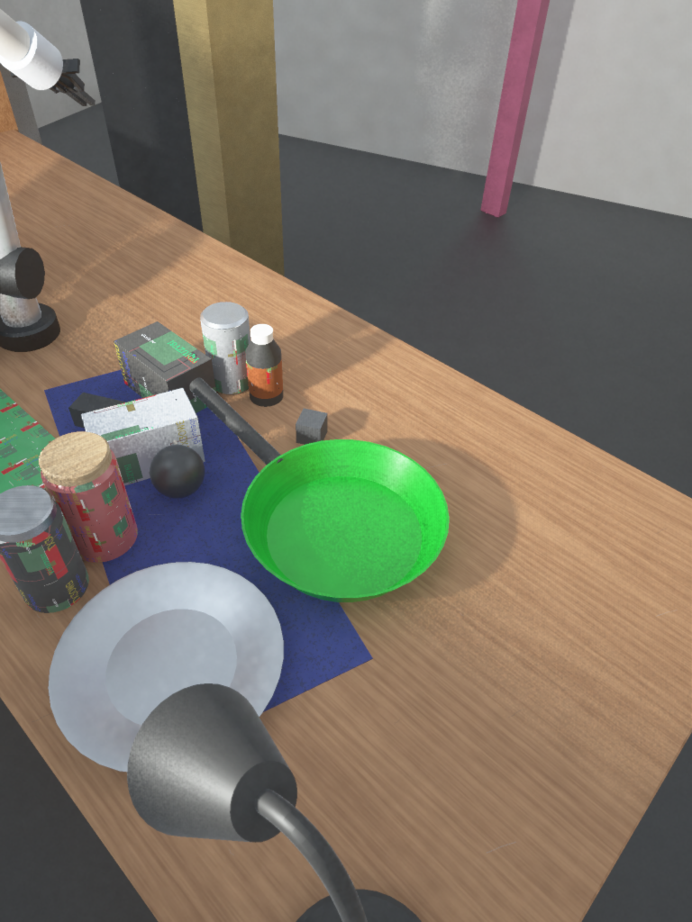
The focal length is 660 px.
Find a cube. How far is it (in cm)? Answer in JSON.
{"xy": [311, 427], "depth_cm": 88.0}
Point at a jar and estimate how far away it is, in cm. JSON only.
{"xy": [89, 494], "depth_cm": 67.4}
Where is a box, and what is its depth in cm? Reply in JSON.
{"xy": [146, 430], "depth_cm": 79.8}
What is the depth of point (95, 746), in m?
0.59
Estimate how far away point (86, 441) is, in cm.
69.1
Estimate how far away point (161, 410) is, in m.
0.82
